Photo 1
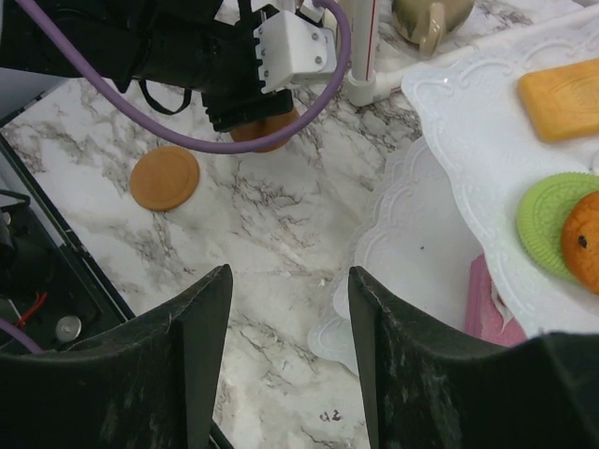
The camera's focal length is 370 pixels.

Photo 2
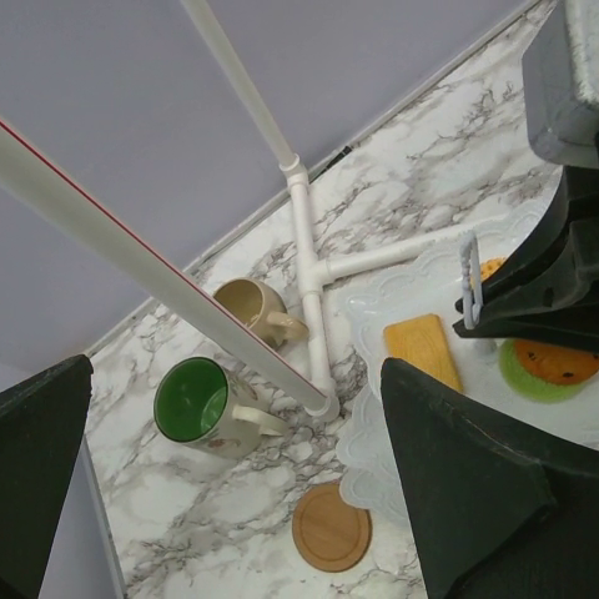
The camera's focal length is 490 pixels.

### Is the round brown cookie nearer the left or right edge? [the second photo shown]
right

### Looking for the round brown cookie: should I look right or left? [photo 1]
right

